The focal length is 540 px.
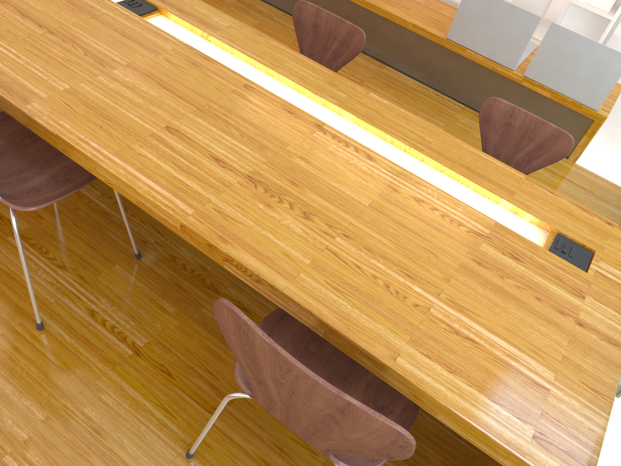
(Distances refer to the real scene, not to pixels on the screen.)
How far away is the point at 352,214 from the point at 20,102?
80 cm

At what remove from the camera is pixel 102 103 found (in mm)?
1284

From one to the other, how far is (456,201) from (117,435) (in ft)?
3.37

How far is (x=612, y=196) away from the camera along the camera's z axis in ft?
10.2

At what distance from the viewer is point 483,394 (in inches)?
37.0

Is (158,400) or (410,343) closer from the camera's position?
(410,343)

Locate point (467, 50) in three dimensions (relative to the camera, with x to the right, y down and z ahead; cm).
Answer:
(96, -111, 328)

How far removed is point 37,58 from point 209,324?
86 cm

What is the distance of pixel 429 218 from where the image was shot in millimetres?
1235

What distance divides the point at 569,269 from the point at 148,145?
99 cm

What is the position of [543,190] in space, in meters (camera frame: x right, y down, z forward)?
(0.60, -0.11, 1.40)

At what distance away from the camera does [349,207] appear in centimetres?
121

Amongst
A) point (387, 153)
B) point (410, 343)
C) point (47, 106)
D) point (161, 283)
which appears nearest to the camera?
point (410, 343)

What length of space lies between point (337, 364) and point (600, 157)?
351 centimetres

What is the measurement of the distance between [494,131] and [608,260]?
110 cm

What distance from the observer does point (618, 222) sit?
116 inches

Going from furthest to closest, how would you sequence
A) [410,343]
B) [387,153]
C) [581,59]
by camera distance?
[581,59]
[387,153]
[410,343]

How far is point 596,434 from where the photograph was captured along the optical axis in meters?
0.93

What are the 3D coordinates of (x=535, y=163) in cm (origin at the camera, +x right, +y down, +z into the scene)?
(92, -28, 220)

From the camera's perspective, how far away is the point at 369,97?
1.54m

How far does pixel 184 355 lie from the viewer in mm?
1544

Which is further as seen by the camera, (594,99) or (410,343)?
(594,99)
